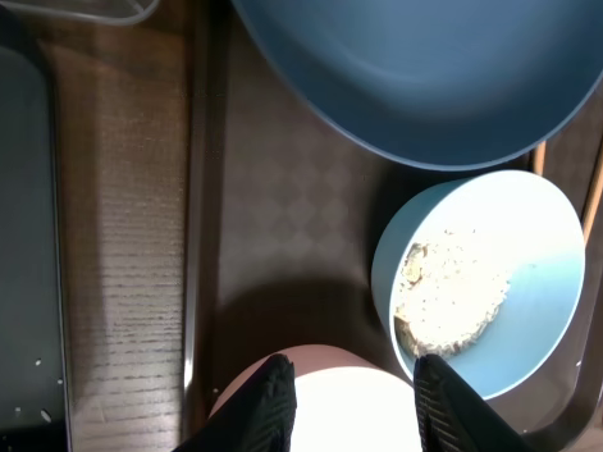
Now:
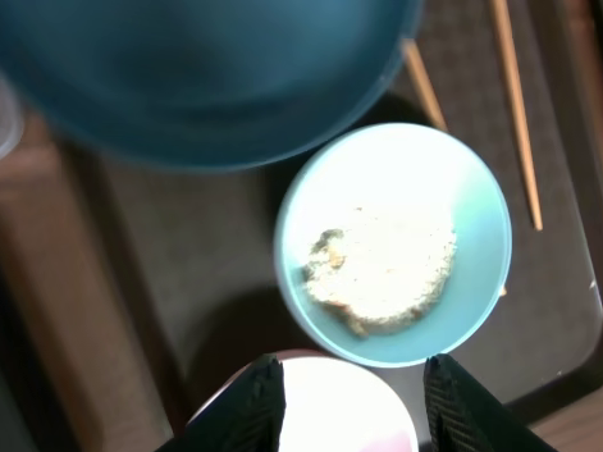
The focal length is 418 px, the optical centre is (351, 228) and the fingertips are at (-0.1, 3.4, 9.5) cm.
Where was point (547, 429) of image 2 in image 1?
out of view
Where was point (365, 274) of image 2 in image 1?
[433, 299]
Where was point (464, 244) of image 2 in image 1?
[518, 298]
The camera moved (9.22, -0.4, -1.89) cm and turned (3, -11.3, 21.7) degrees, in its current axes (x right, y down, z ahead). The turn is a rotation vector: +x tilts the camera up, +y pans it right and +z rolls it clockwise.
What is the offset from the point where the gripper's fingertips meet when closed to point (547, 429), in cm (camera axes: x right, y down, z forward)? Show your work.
In image 1: out of view, so can't triangulate
Estimated depth ≈ 28.9 cm
Right of the camera ≈ 13.8 cm
Down from the camera ≈ 14.1 cm
From the fingertips = (right, down, depth) − fingertips = (13.8, 14.1, 28.9) − (-0.1, 3.4, 9.5) = (13.9, 10.7, 19.4) cm
Is that point where the fingertips would close? no
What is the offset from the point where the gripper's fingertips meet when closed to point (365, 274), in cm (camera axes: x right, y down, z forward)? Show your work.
In image 1: (433, 299)
Lens distortion: small
Without the rotation = (433, 299) rotated by (-3, 11.3, -21.7) degrees = (549, 272)
Disparity in x = 549 − 365 = 184 px
Pixels from centre = 549 − 351 = 198 px
Depth = (focal length × move right − pixels from centre × move ahead) / disparity = (418 × 9.22 − 198 × (-1.89)) / 184 = (3853.96 − (-374.22)) / 184 = 4228.18 / 184 = 23.0 cm
Right of the camera = (x − centre x) × depth / focal length = (365 − 351) × 23.0 / 418 = 0.8 cm
Down from the camera = (y − centre y) × depth / focal length = (274 − 228) × 23.0 / 418 = 2.5 cm
From the fingertips = (right, down, depth) − fingertips = (0.8, 2.5, 23.0) − (-0.1, 3.4, 9.5) = (0.9, -0.9, 13.5) cm
Is that point where the fingertips would close? no
